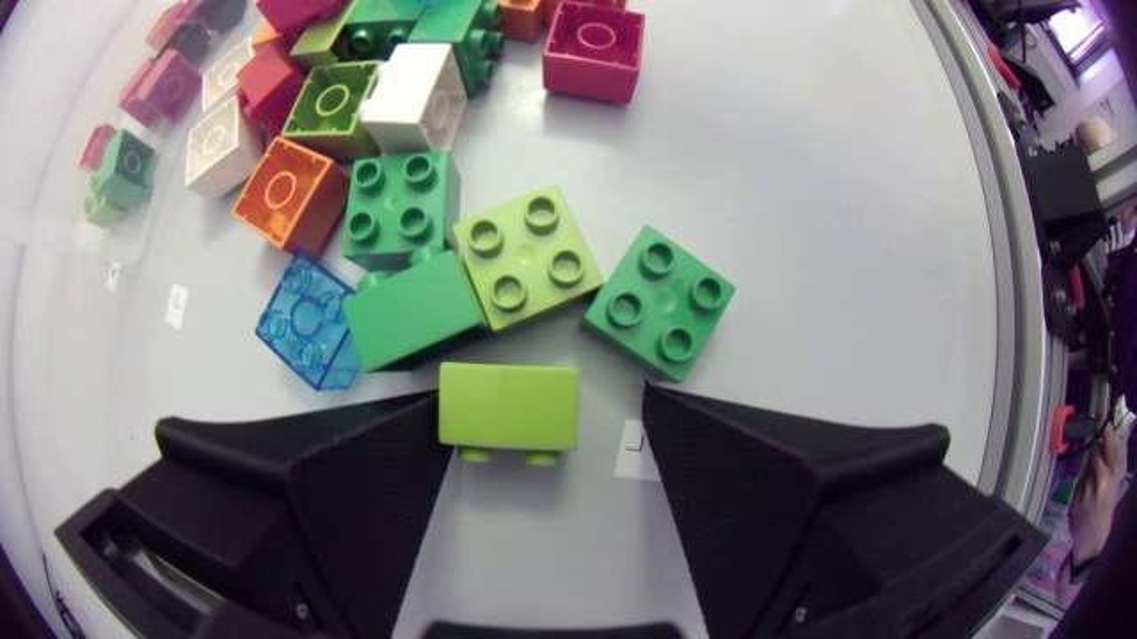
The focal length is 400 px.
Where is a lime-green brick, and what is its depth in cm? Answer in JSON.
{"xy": [510, 409], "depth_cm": 8.3}
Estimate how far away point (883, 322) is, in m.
0.12
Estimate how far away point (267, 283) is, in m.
0.12
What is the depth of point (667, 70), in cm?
13.9
